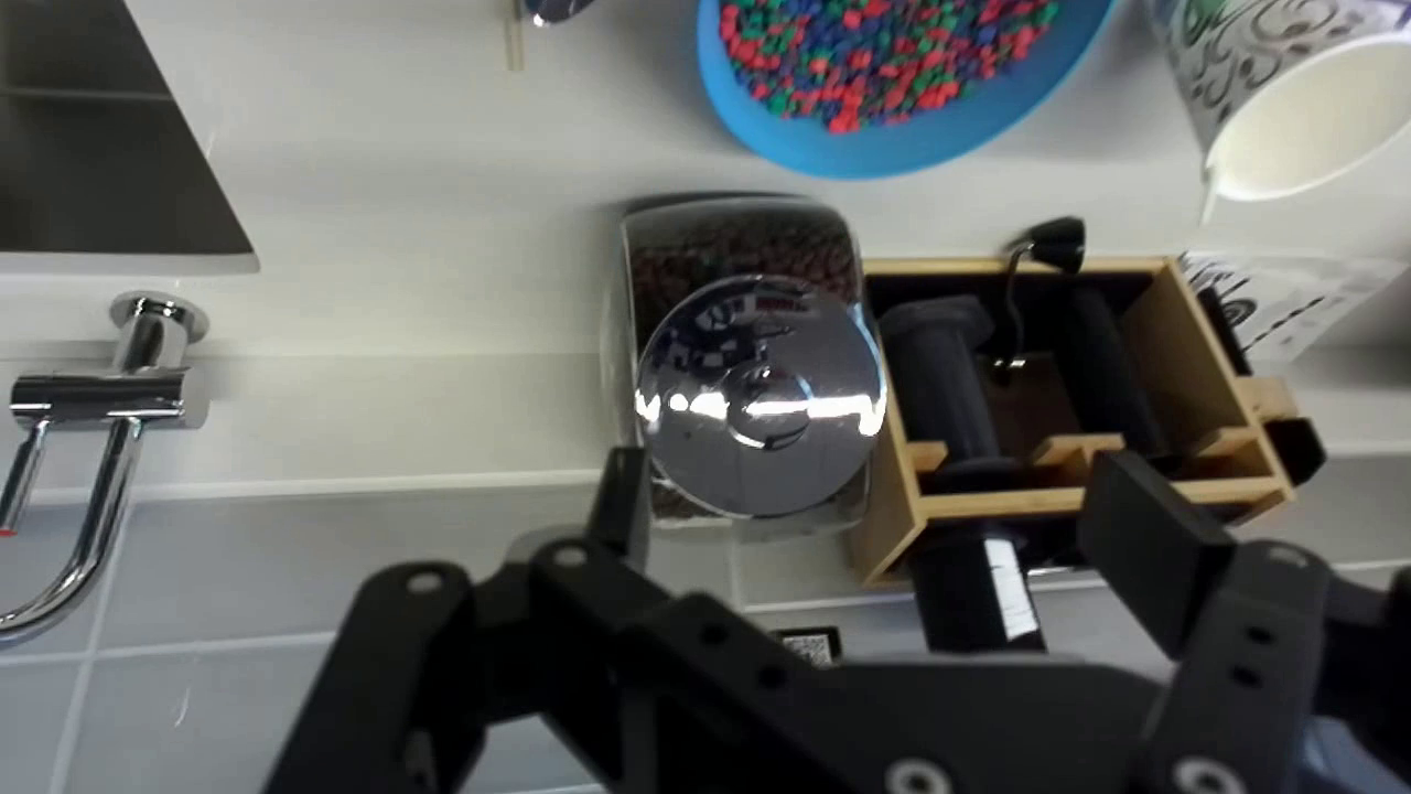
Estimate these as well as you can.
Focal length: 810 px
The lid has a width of 12.7 cm.
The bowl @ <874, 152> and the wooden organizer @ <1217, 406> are 33.3 cm apart.
